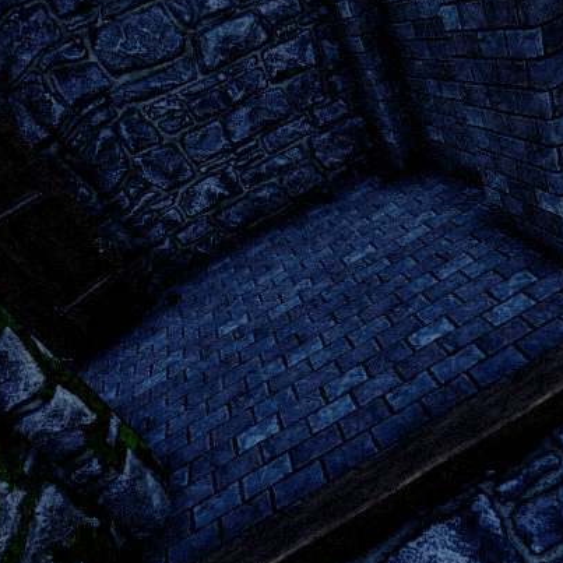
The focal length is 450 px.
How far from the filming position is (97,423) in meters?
2.98

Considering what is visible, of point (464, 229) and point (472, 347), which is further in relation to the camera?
point (464, 229)

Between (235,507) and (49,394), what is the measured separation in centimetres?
135

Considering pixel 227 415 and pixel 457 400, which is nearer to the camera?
pixel 457 400

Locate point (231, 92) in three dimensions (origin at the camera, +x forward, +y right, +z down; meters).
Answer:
(5.30, -0.58, -2.26)

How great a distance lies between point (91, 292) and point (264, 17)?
3.73 m

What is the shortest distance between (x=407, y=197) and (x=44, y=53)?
13.7ft

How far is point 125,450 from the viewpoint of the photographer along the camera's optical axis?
312cm

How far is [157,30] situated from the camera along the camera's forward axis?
486 cm

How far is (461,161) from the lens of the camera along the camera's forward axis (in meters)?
4.57

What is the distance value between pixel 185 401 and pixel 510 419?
270 centimetres

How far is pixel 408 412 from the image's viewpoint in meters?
2.92

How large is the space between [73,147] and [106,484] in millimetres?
3807

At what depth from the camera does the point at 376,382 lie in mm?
3244

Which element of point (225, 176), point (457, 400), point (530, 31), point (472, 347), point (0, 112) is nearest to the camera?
point (530, 31)

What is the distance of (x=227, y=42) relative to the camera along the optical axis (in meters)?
5.04

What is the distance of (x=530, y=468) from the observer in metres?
2.60

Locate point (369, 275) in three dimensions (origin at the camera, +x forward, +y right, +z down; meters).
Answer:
(4.27, 0.87, -0.06)

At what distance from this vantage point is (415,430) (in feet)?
9.19

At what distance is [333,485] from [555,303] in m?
1.96

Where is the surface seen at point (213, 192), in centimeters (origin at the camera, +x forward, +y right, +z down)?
(581, -86, -117)

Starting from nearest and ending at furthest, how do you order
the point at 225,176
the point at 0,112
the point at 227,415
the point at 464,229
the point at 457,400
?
the point at 457,400 → the point at 227,415 → the point at 464,229 → the point at 0,112 → the point at 225,176

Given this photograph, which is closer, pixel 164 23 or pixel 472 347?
pixel 472 347
